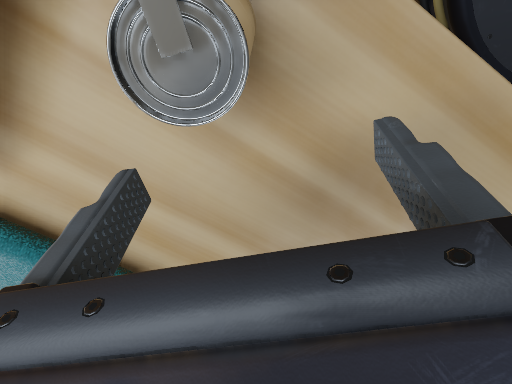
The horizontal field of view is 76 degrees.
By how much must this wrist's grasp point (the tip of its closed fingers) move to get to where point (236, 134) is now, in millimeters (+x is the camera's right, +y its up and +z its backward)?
(-14, 31, -102)

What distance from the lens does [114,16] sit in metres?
0.125

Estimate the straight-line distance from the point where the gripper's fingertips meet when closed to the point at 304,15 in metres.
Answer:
0.119

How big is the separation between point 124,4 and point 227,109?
5.5 cm

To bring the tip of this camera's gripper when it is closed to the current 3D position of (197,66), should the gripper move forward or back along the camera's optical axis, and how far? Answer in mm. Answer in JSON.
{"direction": "back", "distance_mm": 18}

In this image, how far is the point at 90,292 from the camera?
0.072 meters

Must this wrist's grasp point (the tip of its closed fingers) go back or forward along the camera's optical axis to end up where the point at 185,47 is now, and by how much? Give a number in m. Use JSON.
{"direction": "back", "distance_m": 0.024}

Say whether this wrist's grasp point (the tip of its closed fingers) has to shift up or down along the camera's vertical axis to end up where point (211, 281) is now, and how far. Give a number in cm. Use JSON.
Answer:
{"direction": "down", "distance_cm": 3.2}

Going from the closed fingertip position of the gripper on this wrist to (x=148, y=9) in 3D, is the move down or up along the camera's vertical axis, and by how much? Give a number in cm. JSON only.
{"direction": "up", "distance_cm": 5.6}

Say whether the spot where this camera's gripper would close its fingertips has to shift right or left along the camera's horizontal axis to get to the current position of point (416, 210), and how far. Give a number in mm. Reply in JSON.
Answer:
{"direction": "right", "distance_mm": 52}

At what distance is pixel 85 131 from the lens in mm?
260

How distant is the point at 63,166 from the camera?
0.278m

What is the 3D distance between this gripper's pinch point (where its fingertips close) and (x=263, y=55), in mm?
106

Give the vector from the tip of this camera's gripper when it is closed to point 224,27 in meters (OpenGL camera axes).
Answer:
(-0.011, 0.051, 0.026)

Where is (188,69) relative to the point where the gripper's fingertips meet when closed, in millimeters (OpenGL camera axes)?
(-27, 38, 17)

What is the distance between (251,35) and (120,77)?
0.229ft

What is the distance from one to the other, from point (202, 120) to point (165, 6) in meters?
0.046

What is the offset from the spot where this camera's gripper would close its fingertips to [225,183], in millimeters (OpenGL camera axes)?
(-25, -6, -127)

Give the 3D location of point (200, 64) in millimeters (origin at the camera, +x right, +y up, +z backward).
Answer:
(-23, 53, -137)

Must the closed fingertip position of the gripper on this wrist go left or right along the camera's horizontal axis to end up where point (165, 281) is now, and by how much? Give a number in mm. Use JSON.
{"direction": "left", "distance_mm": 18}
